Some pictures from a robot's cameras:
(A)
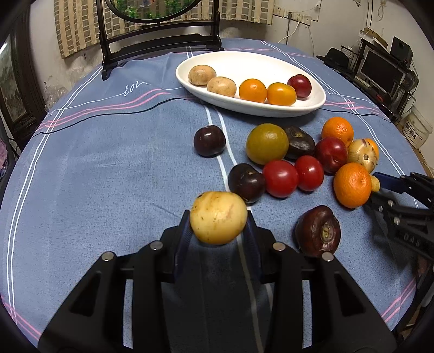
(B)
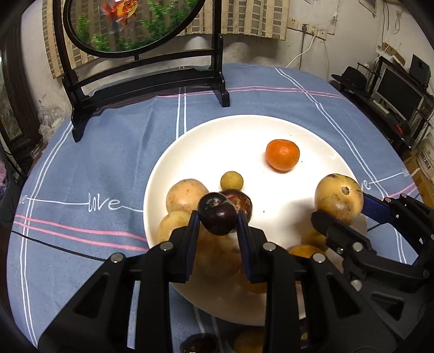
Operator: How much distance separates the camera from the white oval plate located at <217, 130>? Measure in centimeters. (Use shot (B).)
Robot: 22.4 cm.
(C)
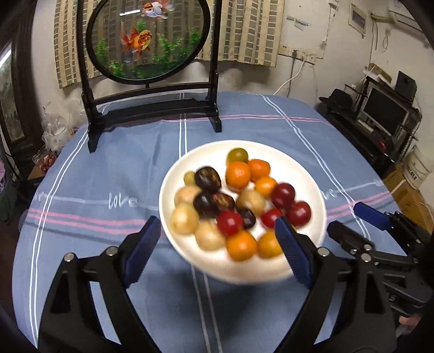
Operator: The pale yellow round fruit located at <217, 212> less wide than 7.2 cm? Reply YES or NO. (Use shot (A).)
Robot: YES
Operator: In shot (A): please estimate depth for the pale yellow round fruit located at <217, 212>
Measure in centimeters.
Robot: The camera is 9.7 cm from the pale yellow round fruit located at <217, 212>.
